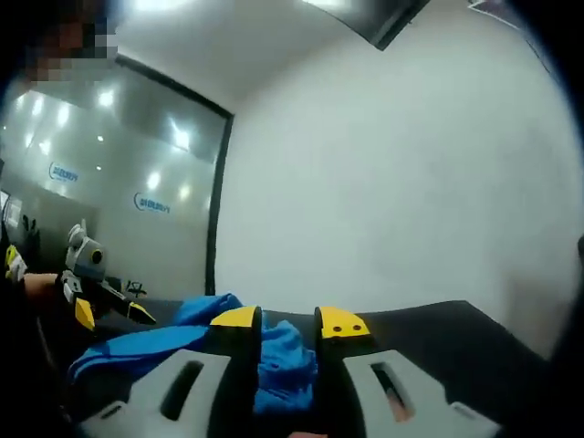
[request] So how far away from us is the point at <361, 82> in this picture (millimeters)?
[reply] approximately 774 millimeters
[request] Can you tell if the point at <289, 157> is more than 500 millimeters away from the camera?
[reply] yes
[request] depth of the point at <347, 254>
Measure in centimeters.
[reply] approximately 66.3 centimeters
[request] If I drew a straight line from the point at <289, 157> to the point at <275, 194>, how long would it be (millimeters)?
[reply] approximately 209 millimeters
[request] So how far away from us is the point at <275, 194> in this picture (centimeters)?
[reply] approximately 96.6 centimeters
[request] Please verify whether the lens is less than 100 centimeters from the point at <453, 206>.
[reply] yes
